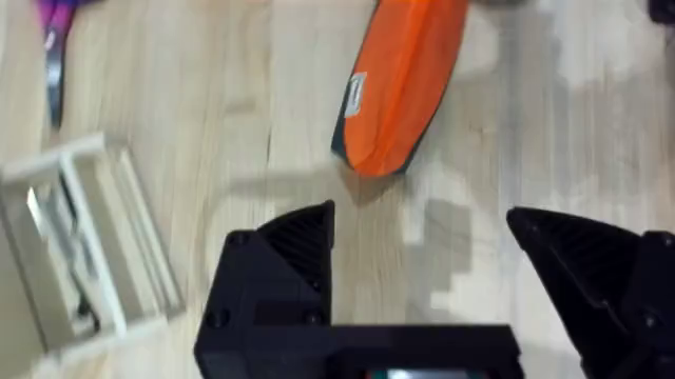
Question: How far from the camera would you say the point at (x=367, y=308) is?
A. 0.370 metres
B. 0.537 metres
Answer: A. 0.370 metres

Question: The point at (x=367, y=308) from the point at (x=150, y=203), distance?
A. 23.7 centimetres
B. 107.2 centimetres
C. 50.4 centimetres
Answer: A. 23.7 centimetres

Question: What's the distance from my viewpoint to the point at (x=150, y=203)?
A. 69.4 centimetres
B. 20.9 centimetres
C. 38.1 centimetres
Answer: C. 38.1 centimetres

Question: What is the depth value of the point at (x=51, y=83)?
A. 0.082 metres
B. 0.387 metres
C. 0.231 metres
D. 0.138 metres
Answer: B. 0.387 metres

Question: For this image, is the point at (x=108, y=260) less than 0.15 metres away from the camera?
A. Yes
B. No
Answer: B. No

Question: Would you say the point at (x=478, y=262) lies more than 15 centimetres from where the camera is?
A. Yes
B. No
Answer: A. Yes

